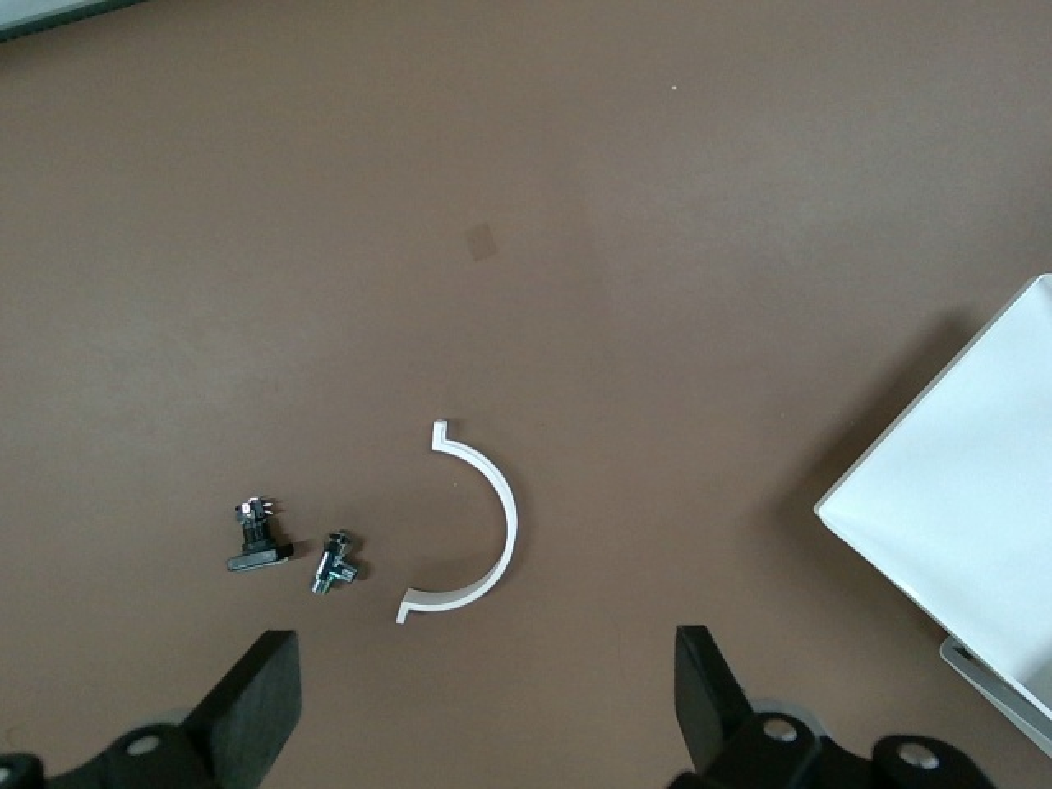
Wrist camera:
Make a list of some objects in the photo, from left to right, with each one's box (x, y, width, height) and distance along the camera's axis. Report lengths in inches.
- small black metal connector: [227, 496, 67, 76], 23.6 in
- small black metal connector: [312, 531, 46, 64], 23.6 in
- white curved plastic part: [396, 419, 122, 204], 23.7 in
- white box: [815, 275, 237, 481], 19.7 in

